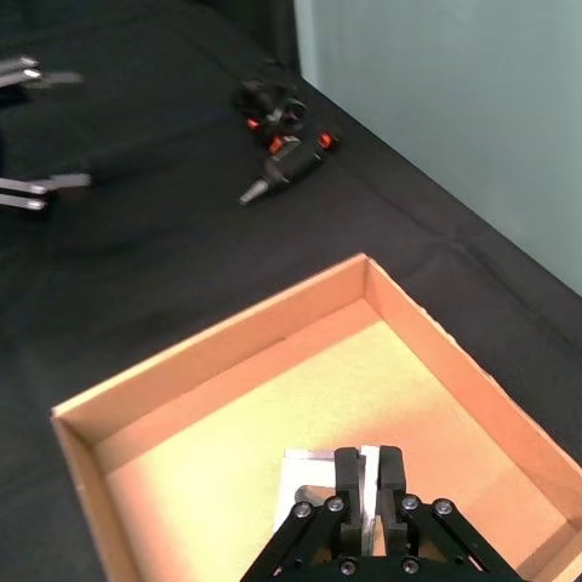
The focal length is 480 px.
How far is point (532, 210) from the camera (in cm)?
68.1
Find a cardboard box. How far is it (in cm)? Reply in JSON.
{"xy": [336, 363], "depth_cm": 30.7}
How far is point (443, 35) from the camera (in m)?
0.68
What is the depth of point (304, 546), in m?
0.12
